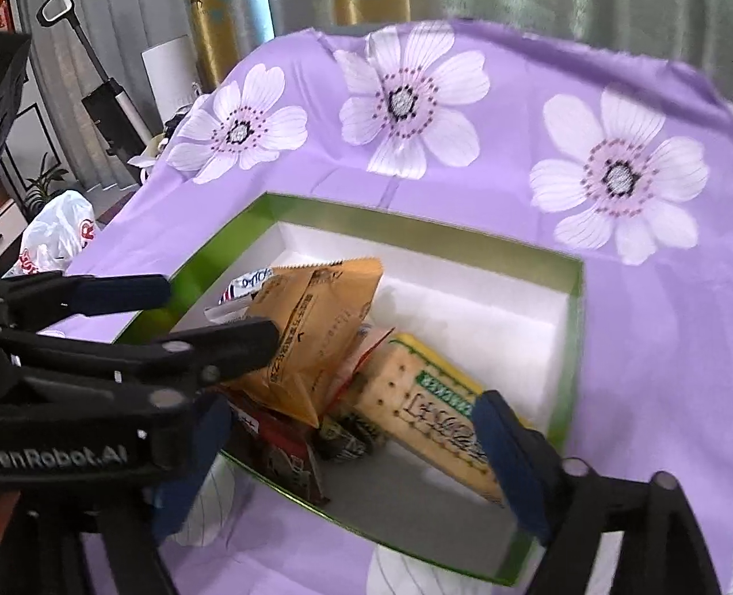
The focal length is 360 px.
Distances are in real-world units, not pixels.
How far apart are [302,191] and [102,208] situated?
5.601ft

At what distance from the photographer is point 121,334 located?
0.202m

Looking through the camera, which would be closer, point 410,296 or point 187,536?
point 187,536

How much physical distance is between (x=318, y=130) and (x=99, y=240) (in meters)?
0.378

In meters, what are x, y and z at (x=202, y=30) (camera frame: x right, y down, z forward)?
(-0.522, -0.870, 0.806)

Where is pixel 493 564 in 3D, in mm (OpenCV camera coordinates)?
(73, 149, 147)

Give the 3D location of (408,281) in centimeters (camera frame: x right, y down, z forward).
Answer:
(3.6, -1.3, 30.0)

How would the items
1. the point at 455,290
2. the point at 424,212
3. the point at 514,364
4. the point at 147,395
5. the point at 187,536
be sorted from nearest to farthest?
the point at 147,395 → the point at 187,536 → the point at 514,364 → the point at 455,290 → the point at 424,212

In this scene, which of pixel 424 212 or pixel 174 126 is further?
pixel 174 126

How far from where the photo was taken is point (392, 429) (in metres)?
0.166

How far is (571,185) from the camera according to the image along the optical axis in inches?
14.24

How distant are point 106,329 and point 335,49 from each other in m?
0.442

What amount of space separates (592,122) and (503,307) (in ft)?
0.924

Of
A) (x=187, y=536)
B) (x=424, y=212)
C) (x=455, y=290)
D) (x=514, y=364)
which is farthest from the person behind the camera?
(x=424, y=212)

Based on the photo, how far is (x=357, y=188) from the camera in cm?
41.6

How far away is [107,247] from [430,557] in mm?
515

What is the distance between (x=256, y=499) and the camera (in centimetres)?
18.8

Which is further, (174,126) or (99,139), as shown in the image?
(99,139)

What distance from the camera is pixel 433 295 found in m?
0.291

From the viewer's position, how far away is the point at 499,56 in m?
0.346

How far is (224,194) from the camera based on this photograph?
440 mm

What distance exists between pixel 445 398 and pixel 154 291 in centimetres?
16.5

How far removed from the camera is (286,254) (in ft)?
1.127
